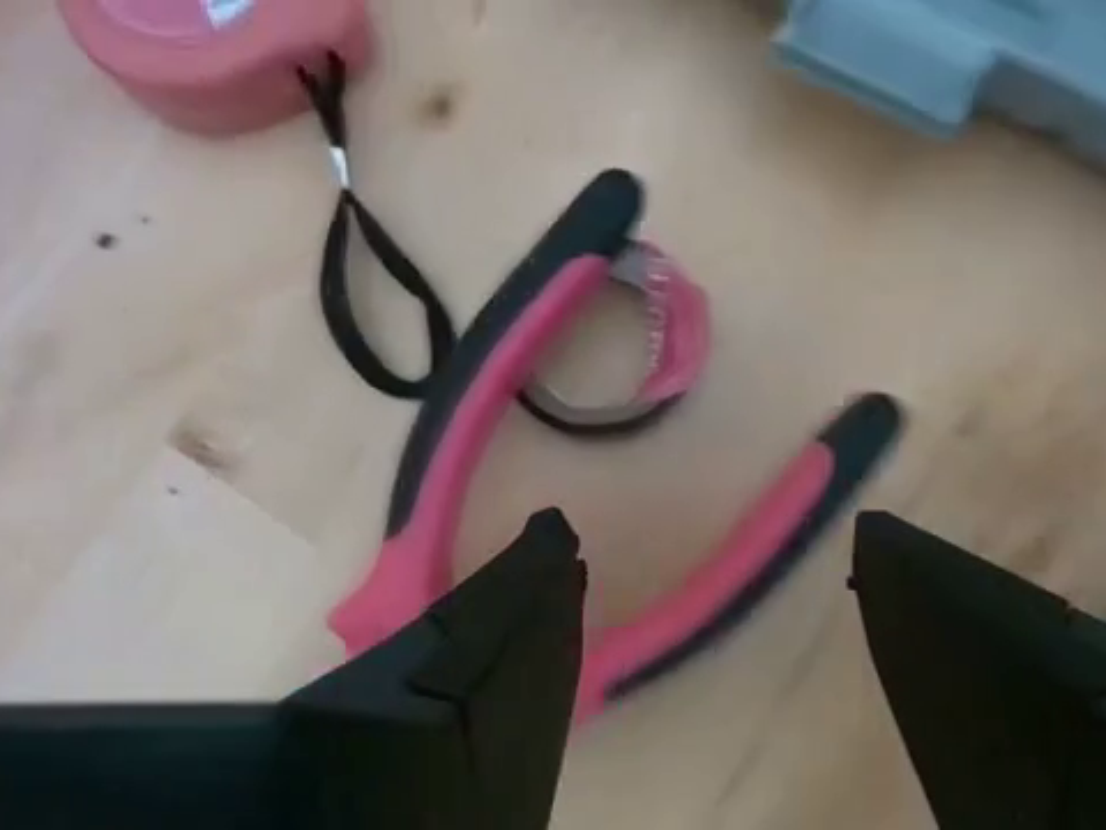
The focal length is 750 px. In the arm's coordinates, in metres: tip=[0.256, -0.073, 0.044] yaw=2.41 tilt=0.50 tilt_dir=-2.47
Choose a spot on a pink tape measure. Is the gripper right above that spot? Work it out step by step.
Pink tape measure: at (215, 35)
Spot straight below the gripper: (676, 544)
Offset right in the image ≈ -0.094 m
Offset up in the image ≈ 0.101 m
Image right, in the arm's axes = (cos(yaw), sin(yaw)) = (cos(2.41), sin(2.41)) = (-0.744, 0.668)
Image up, in the arm's axes = (-sin(yaw), cos(yaw)) = (-0.668, -0.744)
Move = offset right · image right + offset up · image up = -0.094 · (-0.744, 0.668) + 0.101 · (-0.668, -0.744) = (0.002, -0.138) m
Goal = tip + move = (0.256, -0.073) + (0.002, -0.138) = (0.258, -0.211) m
Length of the move = √(0.002² + (-0.138)²) = 0.138 m
Lined up (within 0.02 m)? 0.138 ≥ 0.02, so no
